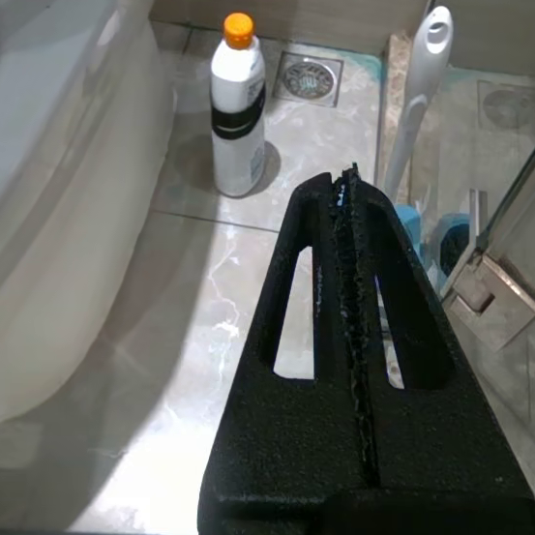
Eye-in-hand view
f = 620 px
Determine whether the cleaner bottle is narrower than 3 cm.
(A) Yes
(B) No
(B)
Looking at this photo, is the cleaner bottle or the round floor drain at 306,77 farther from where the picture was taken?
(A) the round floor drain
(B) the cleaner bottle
(A)
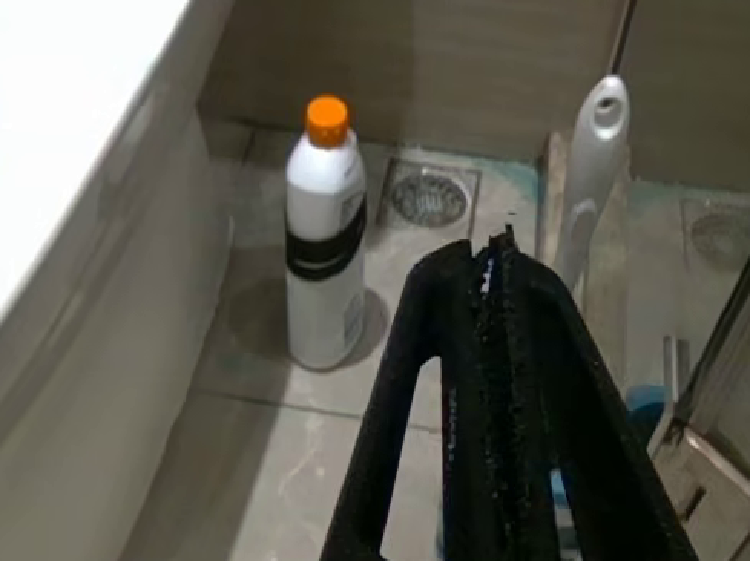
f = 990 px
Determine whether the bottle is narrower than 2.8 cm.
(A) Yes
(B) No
(B)
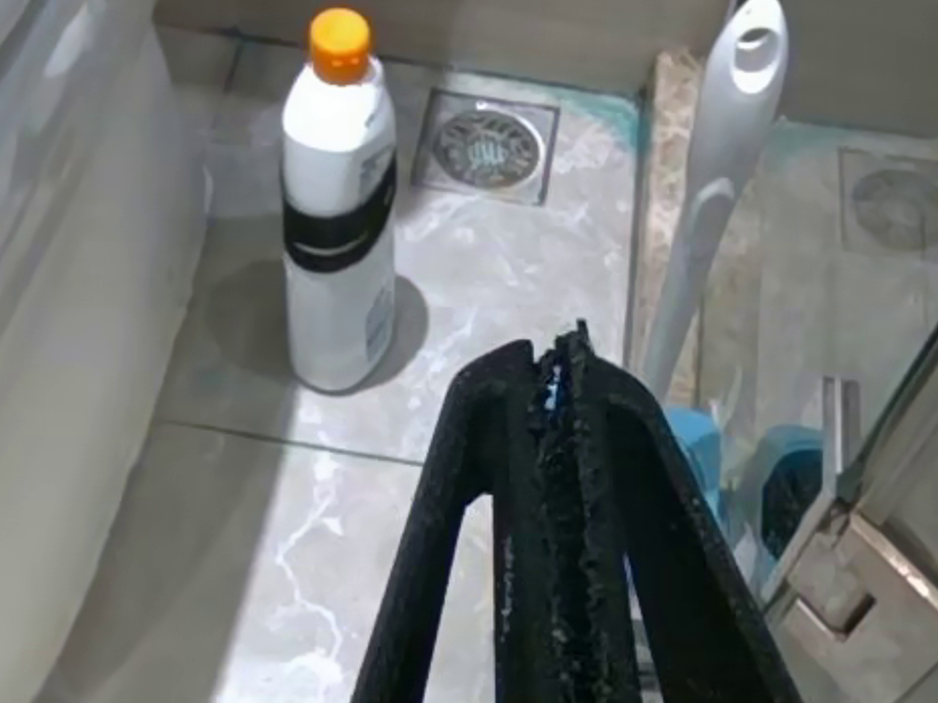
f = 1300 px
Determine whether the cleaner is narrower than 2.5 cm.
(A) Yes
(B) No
(B)
